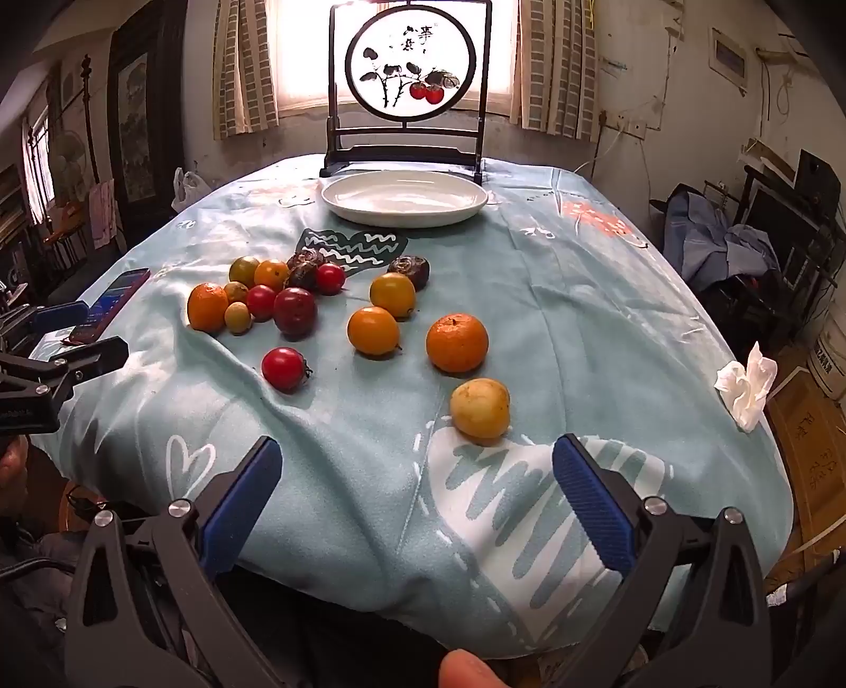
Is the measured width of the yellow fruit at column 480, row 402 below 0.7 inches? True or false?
false
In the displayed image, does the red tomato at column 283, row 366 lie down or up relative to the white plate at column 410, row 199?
down
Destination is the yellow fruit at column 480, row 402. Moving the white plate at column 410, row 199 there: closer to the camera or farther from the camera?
closer
